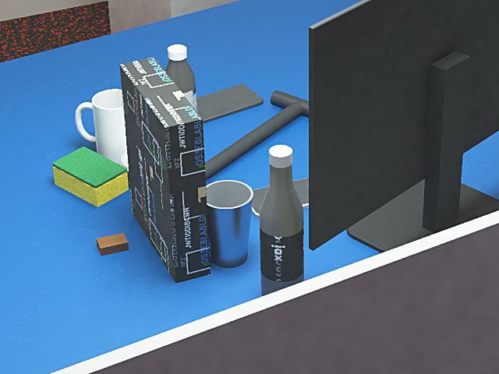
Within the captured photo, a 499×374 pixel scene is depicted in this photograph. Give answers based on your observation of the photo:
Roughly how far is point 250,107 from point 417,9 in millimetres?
595

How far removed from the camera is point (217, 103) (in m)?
2.339

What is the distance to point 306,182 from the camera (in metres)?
2.120

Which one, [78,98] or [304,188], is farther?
[78,98]

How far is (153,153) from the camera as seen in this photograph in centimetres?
186.9

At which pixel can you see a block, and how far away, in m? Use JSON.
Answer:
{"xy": [112, 244], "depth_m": 1.983}

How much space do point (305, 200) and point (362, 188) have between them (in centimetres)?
23.6

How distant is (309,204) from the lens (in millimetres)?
1785

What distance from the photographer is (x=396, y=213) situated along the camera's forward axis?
2.040m

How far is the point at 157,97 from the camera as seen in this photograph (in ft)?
6.068

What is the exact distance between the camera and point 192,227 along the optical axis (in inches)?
74.15

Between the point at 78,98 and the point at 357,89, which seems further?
the point at 78,98

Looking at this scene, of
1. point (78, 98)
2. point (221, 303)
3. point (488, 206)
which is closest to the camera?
point (221, 303)

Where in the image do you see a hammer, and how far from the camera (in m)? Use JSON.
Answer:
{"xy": [260, 132], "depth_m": 2.223}

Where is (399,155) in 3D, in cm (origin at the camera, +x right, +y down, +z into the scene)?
(20.9, -4.4, 189.1)

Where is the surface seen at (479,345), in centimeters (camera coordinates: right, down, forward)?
(28.8, 19.9, 170.2)

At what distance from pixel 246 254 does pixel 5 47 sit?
2.758 meters

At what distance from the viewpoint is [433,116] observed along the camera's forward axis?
189.9 centimetres

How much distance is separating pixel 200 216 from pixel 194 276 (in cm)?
10.0
